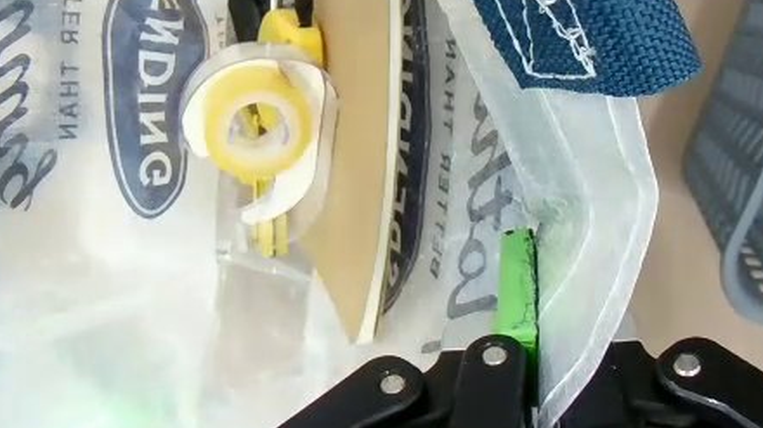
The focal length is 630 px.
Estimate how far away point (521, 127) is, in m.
0.124
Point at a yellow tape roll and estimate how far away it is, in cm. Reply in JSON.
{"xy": [248, 156], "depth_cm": 20.9}
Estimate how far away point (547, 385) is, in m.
0.102
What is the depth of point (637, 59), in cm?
9.1
